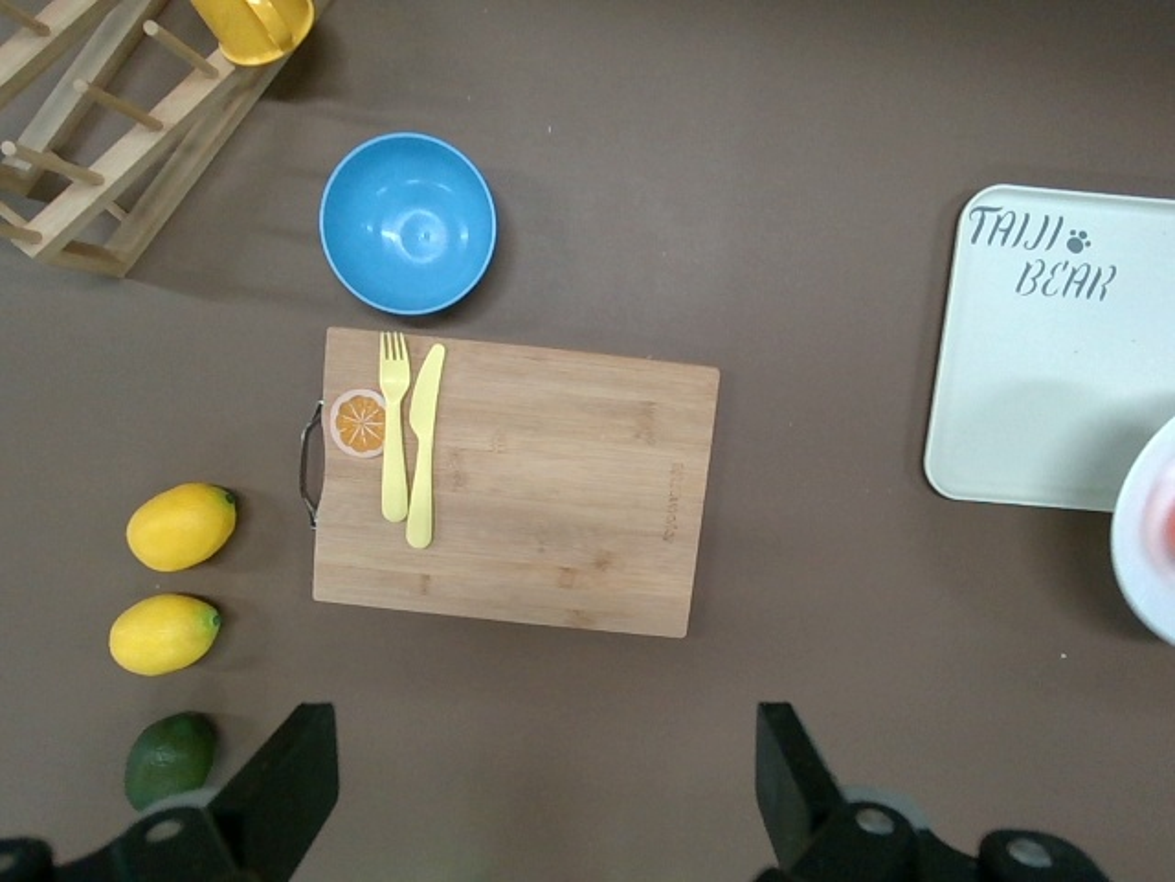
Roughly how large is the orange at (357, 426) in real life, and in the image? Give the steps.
Real size ≈ 5.6 cm
Opposite edges: (357, 390), (357, 456)
Apparent size = 456 - 390 = 66 px
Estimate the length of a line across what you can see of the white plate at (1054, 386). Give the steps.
Real size ≈ 26.5 cm
Opposite edges: (1043, 505), (1071, 192)
Apparent size = sqrt((1071 - 1043)^2 + (505 - 192)^2) = 314 px
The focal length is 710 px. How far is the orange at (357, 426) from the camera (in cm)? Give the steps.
Depth = focal length * real size / apparent size = 710 * 5.6 / 66 = 60.2 cm
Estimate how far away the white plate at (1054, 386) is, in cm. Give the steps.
Depth = focal length * real size / apparent size = 710 * 26.5 / 314 = 59.9 cm
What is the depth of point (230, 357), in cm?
60.5
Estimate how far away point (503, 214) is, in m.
0.59
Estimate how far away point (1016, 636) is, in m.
0.64
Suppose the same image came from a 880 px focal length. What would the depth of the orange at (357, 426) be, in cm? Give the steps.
Depth = focal length * real size / apparent size = 880 * 5.6 / 66 = 74.7 cm
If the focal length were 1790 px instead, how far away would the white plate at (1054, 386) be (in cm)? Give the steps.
Depth = focal length * real size / apparent size = 1790 * 26.5 / 314 = 151.1 cm
